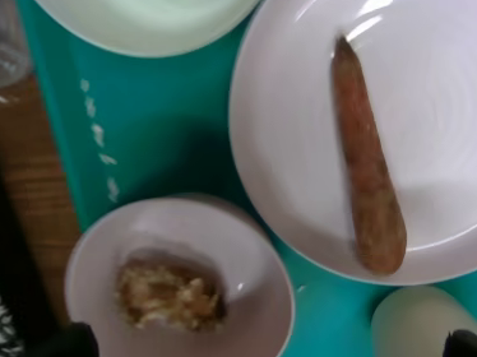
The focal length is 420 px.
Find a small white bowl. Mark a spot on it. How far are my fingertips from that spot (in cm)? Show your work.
Where the fingertips would meet: at (267, 345), depth ≈ 9.5 cm
Small white bowl: at (181, 292), depth ≈ 24.5 cm
Forward = object depth - fingertip depth = 24.5 - 9.5 = 15.0 cm
Right of the fingertips ≈ -5.2 cm
Down from the fingertips ≈ 2.1 cm
Distance = sqrt(forward^2 + right^2 + down^2) = sqrt(15.0^2 + (-5.2)^2 + 2.1^2) = 16.0 cm
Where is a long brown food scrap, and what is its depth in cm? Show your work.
Location: (365, 160)
Opposite edges: (352, 47), (385, 276)
Apparent size = sqrt((385 - 352)^2 + (276 - 47)^2) = 231 px
Real size ≈ 12.4 cm
Distance = focal length * real size / apparent size = 420 * 12.4 / 231 = 22.5 cm
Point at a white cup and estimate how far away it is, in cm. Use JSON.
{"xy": [422, 349], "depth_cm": 19.7}
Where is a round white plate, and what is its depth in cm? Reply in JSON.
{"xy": [462, 109], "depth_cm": 22.0}
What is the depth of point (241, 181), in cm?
24.3
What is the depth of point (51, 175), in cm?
25.0
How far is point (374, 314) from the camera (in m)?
0.264
